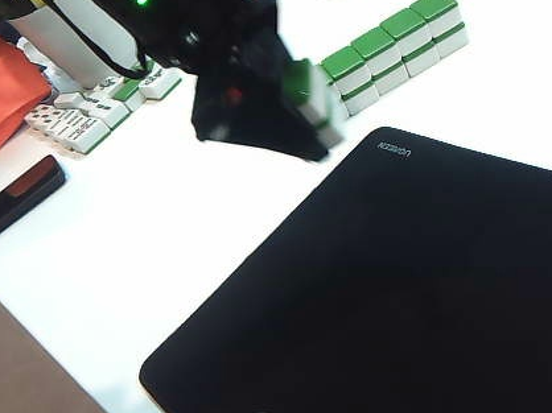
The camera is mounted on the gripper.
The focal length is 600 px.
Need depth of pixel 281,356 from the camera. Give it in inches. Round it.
16 in
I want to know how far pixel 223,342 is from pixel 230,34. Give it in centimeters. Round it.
22 cm
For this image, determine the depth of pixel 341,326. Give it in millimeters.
389 mm
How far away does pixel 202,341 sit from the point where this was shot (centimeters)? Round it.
44 cm
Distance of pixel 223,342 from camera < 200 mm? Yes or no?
no
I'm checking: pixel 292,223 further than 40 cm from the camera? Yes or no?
yes
